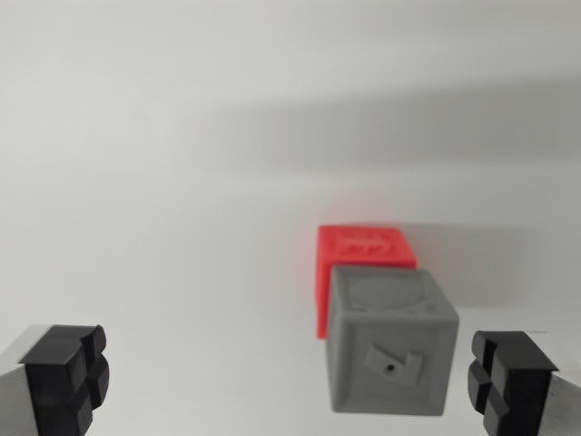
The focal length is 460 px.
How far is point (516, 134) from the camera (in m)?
0.29
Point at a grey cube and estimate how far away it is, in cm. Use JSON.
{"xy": [392, 331], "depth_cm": 21.3}
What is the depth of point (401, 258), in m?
0.26
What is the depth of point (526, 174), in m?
0.29
